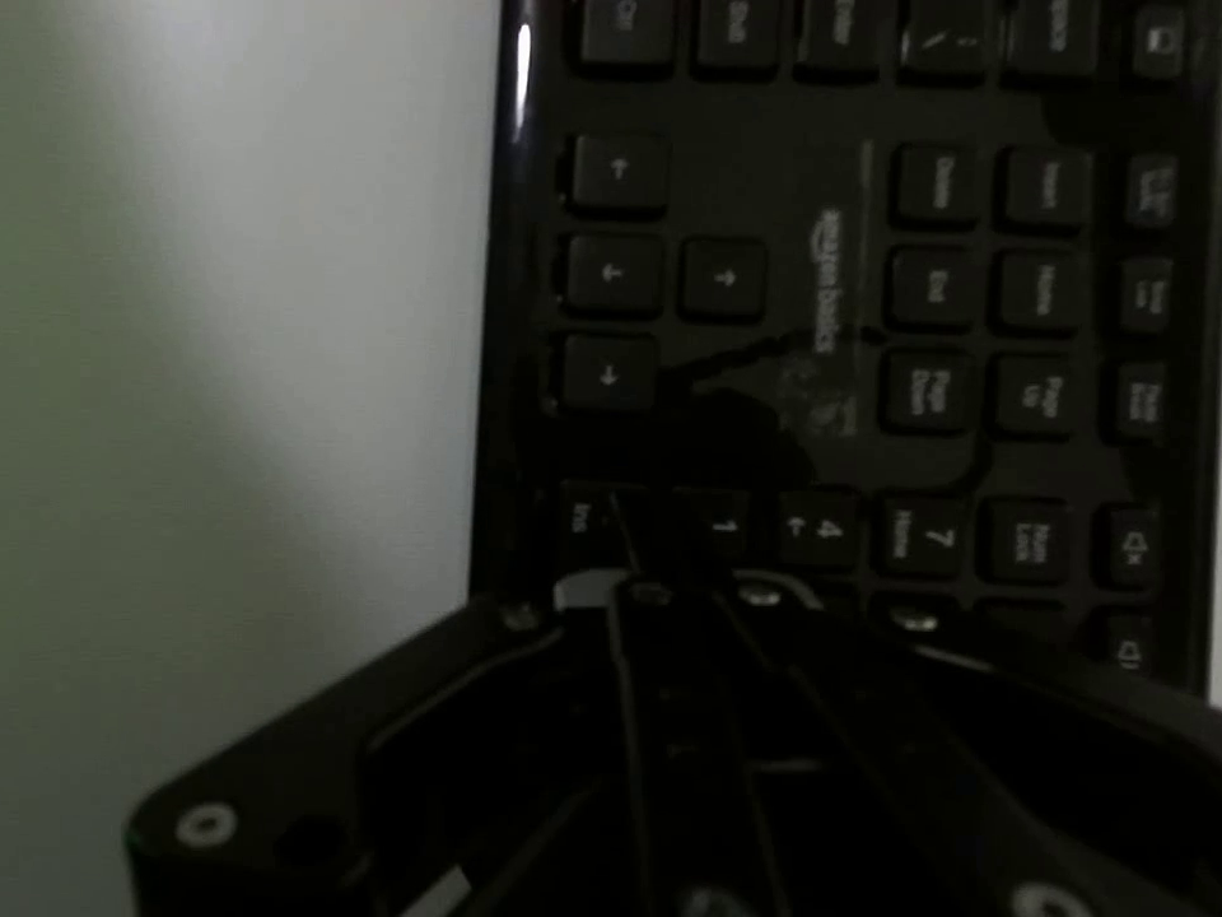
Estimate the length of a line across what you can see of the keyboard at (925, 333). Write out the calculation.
Actual size ≈ 13.6 cm
Edge pixels: (485, 313), (1220, 347)
Size in the image = sqrt((1220 - 485)^2 + (347 - 313)^2) = 736 px
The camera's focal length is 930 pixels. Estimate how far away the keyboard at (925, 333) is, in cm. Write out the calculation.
Depth = focal length * actual size / size in the image = 930 * 13.6 / 736 = 17.2 cm
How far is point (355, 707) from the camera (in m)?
0.102
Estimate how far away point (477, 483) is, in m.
0.177
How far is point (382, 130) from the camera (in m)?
0.183
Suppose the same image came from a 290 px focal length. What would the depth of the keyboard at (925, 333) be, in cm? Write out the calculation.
Depth = focal length * actual size / size in the image = 290 * 13.6 / 736 = 5.4 cm
